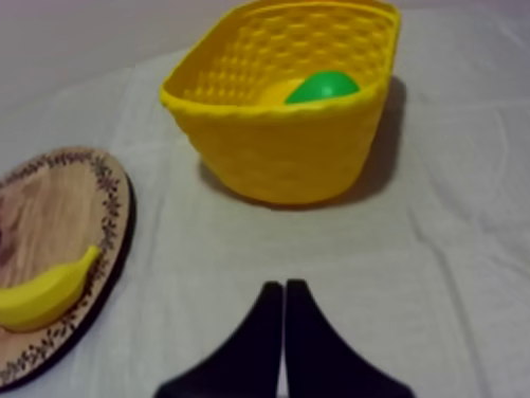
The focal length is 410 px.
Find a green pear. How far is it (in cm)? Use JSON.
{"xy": [322, 86], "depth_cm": 35.8}
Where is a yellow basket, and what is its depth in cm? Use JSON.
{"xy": [281, 148], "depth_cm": 28.2}
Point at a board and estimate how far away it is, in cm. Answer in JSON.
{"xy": [49, 212], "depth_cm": 37.8}
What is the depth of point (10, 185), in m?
0.42
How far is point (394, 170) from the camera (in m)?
0.35
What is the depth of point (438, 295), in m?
0.27
